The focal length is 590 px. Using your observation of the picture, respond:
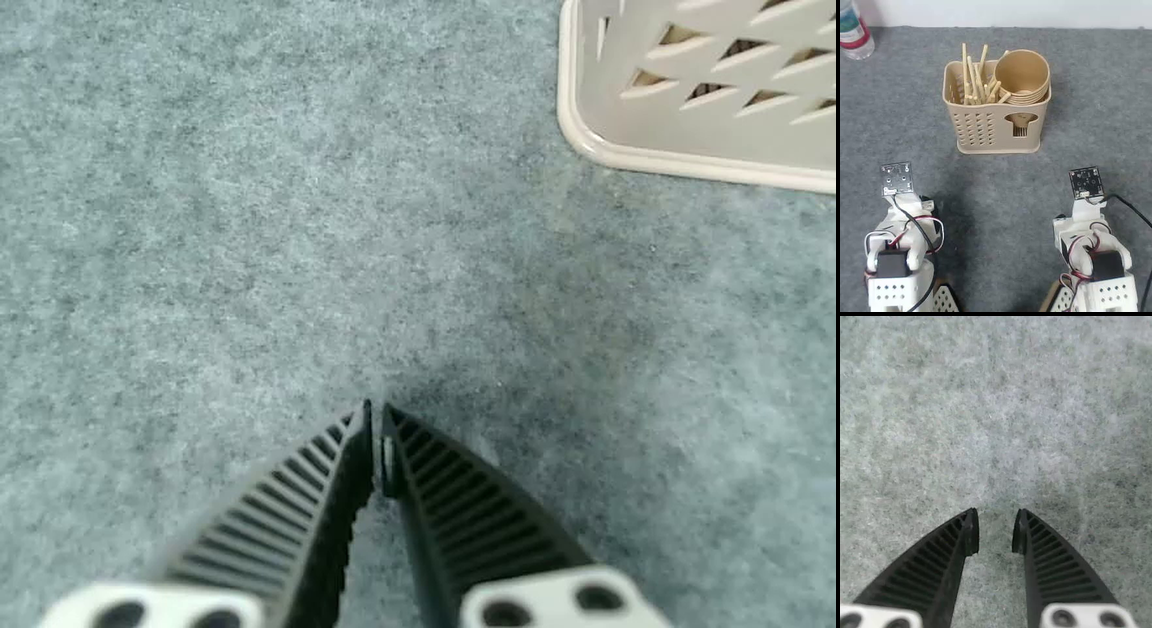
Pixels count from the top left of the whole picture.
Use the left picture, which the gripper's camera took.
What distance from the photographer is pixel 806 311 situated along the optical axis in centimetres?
16.7

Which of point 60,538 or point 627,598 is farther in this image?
point 60,538

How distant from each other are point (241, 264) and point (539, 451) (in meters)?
0.09

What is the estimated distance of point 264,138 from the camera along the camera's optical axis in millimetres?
166

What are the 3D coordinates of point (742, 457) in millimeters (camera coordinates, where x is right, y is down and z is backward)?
(89, 40, -158)

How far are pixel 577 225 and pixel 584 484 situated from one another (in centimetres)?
7.0

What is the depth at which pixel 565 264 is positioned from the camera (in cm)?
16.6

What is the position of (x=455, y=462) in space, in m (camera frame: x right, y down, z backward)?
(0.009, 0.030, -0.114)

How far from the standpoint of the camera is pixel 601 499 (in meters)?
0.15

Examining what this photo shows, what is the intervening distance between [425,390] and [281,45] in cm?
10.6

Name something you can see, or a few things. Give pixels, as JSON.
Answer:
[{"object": "basket", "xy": [705, 91]}]

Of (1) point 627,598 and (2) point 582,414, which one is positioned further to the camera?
(2) point 582,414

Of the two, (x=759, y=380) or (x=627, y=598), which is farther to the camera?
(x=759, y=380)

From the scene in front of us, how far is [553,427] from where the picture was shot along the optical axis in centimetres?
15.7

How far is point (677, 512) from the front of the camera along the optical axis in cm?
15.4

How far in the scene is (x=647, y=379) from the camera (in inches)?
6.32

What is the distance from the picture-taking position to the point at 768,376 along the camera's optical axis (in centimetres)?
16.2

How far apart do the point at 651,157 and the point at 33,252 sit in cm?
16.8
